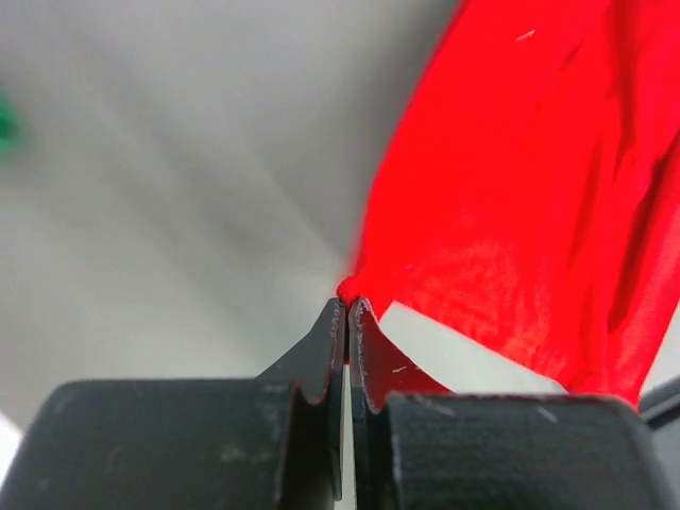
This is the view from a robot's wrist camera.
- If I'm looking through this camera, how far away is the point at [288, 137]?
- roughly 11.2in
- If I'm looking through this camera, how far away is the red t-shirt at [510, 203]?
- roughly 11.7in
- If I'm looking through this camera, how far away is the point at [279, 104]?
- roughly 11.0in
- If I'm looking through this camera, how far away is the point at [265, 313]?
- roughly 12.7in
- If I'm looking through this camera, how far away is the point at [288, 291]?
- roughly 12.5in
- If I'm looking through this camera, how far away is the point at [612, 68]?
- roughly 10.5in
